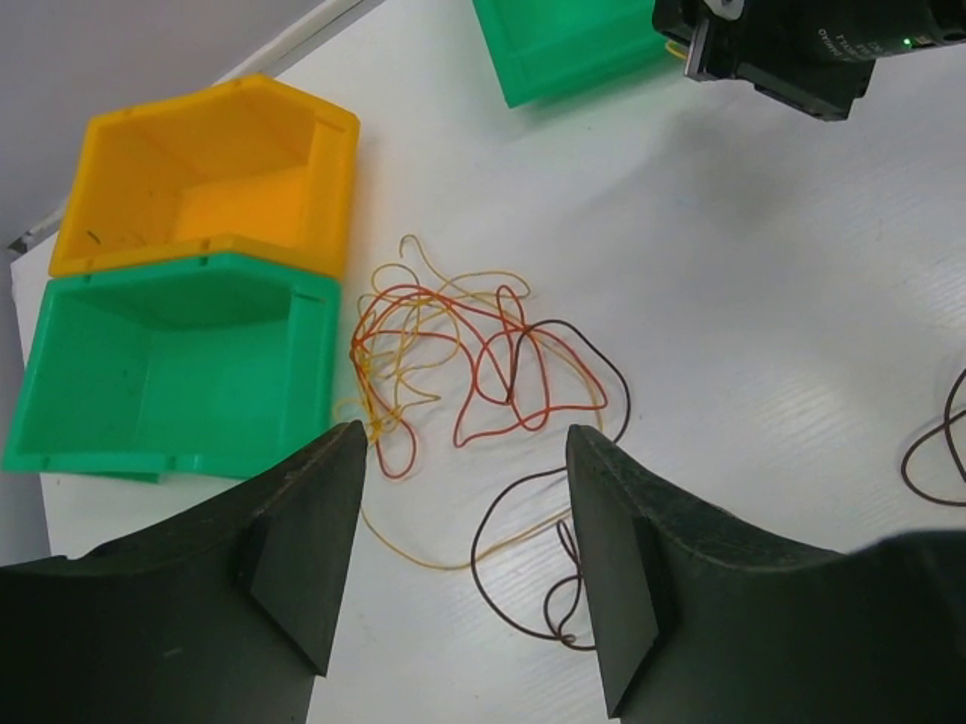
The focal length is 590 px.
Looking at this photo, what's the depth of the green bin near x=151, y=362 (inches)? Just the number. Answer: 16.5
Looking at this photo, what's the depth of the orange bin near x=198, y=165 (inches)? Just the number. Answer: 16.9
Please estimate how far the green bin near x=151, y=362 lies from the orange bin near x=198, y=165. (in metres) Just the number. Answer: 0.148
